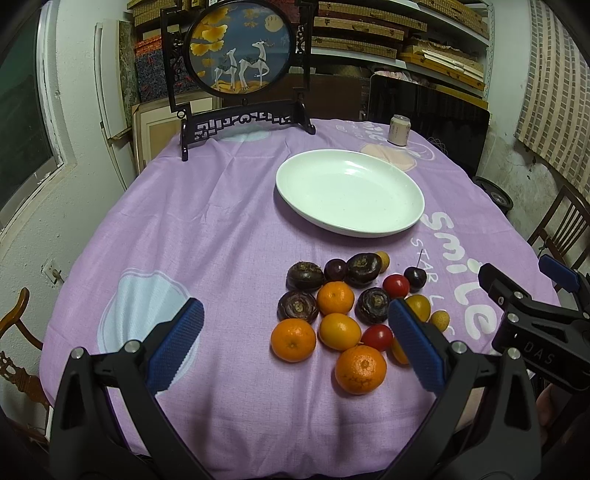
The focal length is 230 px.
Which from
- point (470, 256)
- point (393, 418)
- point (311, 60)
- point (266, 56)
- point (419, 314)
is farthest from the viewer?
point (311, 60)

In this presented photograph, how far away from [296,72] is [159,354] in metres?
1.425

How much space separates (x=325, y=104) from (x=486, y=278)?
1.313 m

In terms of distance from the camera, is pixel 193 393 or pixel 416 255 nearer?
pixel 193 393

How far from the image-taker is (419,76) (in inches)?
42.12

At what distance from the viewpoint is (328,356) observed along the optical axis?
192 millimetres

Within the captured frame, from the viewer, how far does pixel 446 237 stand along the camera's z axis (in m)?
0.318

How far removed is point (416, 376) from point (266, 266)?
0.699 ft

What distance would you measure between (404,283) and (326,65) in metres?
1.376

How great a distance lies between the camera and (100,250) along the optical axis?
10.56 inches

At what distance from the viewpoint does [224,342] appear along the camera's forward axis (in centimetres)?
19.8

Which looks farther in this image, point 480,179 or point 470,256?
point 480,179

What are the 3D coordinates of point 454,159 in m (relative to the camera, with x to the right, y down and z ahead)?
(1.123, -0.528, 1.246)

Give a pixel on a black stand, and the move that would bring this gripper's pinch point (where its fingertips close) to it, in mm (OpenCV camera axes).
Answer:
(242,59), offset (-137, -490, 319)

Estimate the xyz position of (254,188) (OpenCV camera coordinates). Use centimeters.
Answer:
(-7.0, -7.9, 38.7)

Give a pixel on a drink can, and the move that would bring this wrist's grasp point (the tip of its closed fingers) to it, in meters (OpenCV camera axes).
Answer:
(399, 129), offset (0.314, -0.348, 0.445)

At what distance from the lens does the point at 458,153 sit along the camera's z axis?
1.215 m

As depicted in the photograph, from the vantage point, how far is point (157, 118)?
3.607 ft

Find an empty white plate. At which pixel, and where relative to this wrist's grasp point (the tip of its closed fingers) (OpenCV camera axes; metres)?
(349, 192), offset (0.098, -0.109, 0.259)

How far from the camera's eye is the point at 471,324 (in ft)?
0.670
